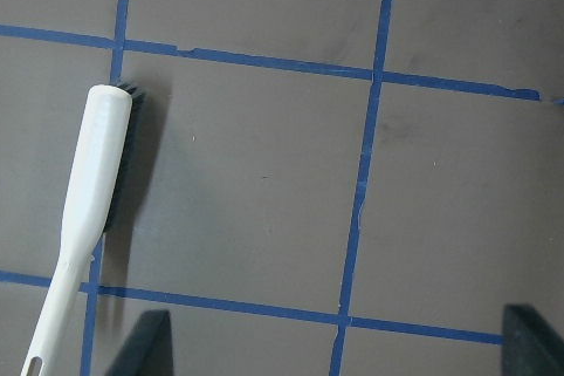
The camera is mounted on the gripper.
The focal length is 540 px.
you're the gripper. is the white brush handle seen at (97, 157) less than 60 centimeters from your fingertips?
Yep
